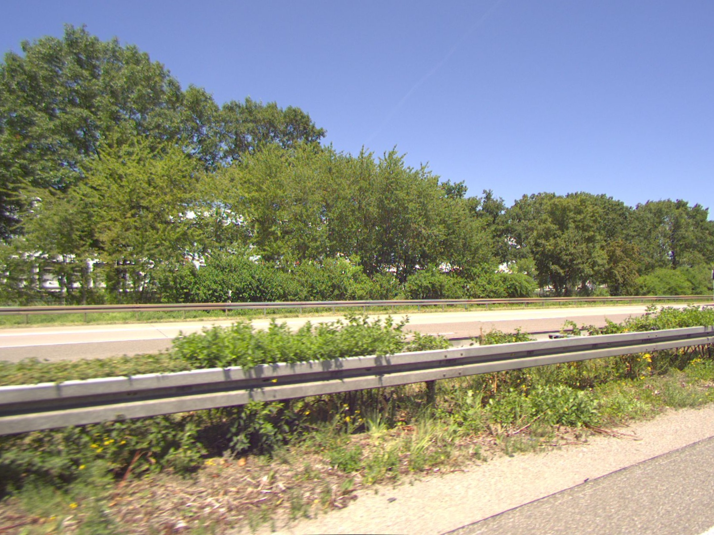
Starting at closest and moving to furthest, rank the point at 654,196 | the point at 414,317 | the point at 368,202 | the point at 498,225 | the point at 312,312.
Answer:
the point at 414,317, the point at 312,312, the point at 368,202, the point at 498,225, the point at 654,196

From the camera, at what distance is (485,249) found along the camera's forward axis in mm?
35893

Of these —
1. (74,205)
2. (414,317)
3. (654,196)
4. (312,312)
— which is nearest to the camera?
(414,317)

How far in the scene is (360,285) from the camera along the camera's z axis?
28.6 m

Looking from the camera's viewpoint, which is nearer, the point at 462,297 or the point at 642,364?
the point at 642,364

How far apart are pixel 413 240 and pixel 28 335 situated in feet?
79.5

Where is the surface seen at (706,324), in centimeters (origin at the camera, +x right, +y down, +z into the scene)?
(607, 95, 761)

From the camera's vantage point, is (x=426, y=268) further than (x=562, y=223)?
No

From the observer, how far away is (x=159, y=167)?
25222 mm

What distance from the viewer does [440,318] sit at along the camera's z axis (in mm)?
17992

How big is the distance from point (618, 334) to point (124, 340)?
10.8 meters

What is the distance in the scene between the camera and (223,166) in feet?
96.8

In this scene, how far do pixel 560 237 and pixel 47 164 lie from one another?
1537 inches

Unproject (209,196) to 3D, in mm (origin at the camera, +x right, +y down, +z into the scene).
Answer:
(-9321, -4297, 27757)

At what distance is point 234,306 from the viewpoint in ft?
77.9

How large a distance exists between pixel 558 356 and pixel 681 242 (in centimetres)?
8827

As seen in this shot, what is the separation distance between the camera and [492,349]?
4.94m

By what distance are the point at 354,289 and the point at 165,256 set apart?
444 inches

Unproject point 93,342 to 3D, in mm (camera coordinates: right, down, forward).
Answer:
(-6404, 1754, 10670)

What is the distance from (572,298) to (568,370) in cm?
3302

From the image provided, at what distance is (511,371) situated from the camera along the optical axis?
17.8ft

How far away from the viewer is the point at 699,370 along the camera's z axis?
6.85 meters

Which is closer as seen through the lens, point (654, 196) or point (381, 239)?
point (381, 239)
